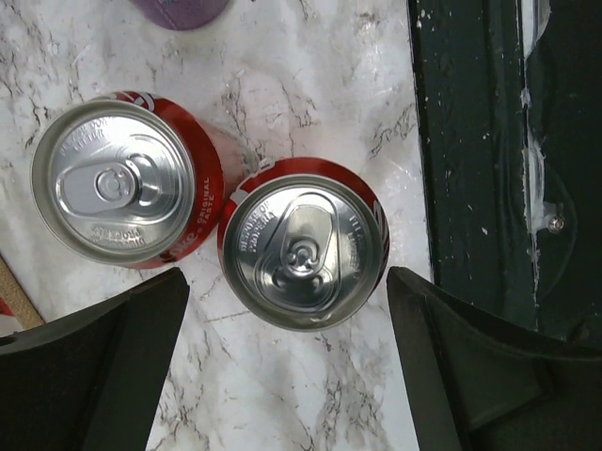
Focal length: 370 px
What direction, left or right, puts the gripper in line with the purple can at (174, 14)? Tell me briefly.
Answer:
From what I can see, left.
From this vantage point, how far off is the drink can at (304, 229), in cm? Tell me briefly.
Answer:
12.2 cm, roughly.
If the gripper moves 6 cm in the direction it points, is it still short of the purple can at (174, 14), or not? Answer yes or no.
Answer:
yes
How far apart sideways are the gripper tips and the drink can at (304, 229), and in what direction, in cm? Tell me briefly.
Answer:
0.7 cm right.
